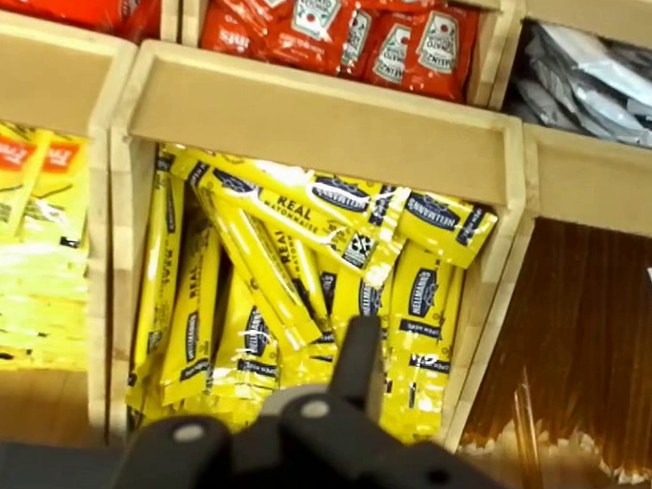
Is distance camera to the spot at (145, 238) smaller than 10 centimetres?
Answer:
No.
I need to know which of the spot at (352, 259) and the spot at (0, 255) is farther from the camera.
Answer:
spot at (0, 255)
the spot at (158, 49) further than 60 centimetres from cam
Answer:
No.
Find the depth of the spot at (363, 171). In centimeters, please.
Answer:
28.6
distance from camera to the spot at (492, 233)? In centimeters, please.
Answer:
29.8
